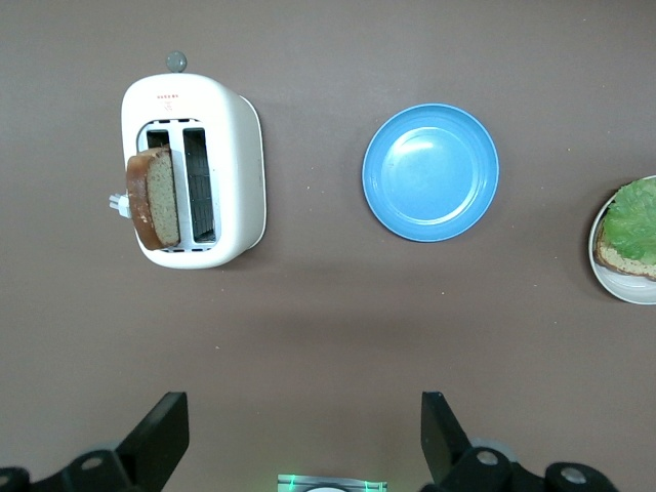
the table at 299,442 camera distance (m) = 0.691
the surface at 87,131 camera distance (m) = 0.599
the surface at 501,230 camera distance (m) = 0.614
the surface at 46,368 camera distance (m) = 0.675
